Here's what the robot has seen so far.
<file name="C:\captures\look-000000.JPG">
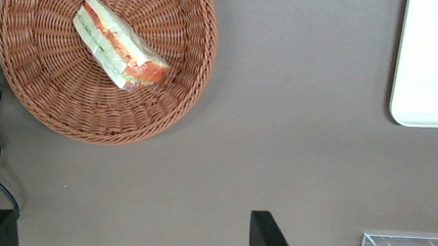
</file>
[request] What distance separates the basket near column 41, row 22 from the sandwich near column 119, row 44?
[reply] 15.0 cm.
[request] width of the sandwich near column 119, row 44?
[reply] 5.8 cm.
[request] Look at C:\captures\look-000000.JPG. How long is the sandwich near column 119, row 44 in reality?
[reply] 14.5 cm.
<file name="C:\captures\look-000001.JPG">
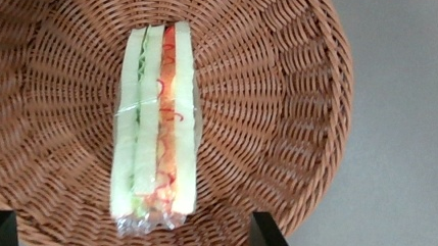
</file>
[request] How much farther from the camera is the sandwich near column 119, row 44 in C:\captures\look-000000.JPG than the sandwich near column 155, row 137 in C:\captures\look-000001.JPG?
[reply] 23.2 cm.
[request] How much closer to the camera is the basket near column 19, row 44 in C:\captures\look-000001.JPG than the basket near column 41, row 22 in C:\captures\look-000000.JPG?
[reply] 24.2 cm.
